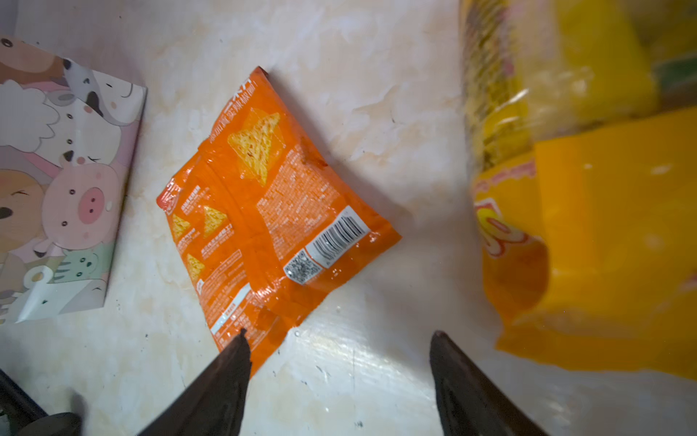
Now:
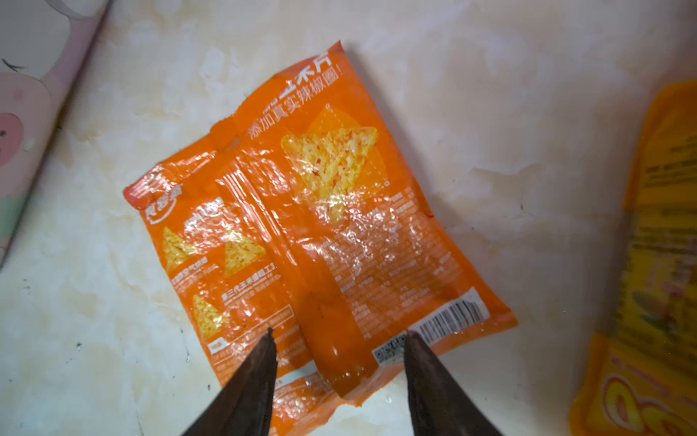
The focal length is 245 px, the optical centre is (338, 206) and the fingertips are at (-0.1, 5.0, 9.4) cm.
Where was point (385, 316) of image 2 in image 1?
[292, 241]
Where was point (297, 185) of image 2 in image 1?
[240, 166]
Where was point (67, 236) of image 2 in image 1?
[134, 261]
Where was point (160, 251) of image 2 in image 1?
[172, 231]
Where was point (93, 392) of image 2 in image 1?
[157, 369]
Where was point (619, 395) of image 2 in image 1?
[487, 218]
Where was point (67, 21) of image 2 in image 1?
[118, 128]
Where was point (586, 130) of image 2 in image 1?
[421, 46]
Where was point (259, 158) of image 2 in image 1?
[217, 154]
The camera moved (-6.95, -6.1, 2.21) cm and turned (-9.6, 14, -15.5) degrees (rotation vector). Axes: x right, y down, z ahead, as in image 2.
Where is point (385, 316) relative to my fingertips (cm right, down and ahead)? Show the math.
In image 1: (292, 241)
Lens distortion: small
Corrected for the turn = (292, 241) rotated by (9.6, -14, 15.5) degrees = (224, 178)
Parallax in x = 224 - 385 = -161 px
Pixels from centre = 224 - 338 = -114 px
Depth = (focal length * move right - pixels from centre * move ahead) / parallax = (245 * (-6.95) - (-114) * 2.21) / (-161) = (-1702.75 - (-251.94)) / (-161) = -1450.81 / (-161) = 9.0 cm
Right of the camera ≈ 1.8 cm
Down from the camera ≈ 3.8 cm
From the fingertips = (right, down, depth) - fingertips = (1.8, 3.8, 9.0) - (-0.1, 5.0, 9.4) = (1.9, -1.2, -0.4) cm
Would closing now pinch that exact spot? maybe
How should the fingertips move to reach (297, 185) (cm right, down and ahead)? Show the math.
In image 1: (240, 166)
Lens distortion: small
Corrected for the turn = (240, 166) rotated by (9.6, -14, 15.5) degrees = (178, 74)
Parallax in x = 178 - 297 = -119 px
Pixels from centre = 178 - 338 = -160 px
Depth = (focal length * move right - pixels from centre * move ahead) / parallax = (245 * (-6.95) - (-160) * 2.21) / (-119) = (-1702.75 - (-353.6)) / (-119) = -1349.15 / (-119) = 11.3 cm
Right of the camera = (x - centre x) * depth / focal length = (297 - 338) * 11.3 / 245 = -1.9 cm
Down from the camera = (y - centre y) * depth / focal length = (185 - 206) * 11.3 / 245 = -1.0 cm
From the fingertips = (right, down, depth) - fingertips = (-1.9, -1.0, 11.3) - (-0.1, 5.0, 9.4) = (-1.8, -6.0, 1.9) cm
Would closing now pinch that exact spot? no
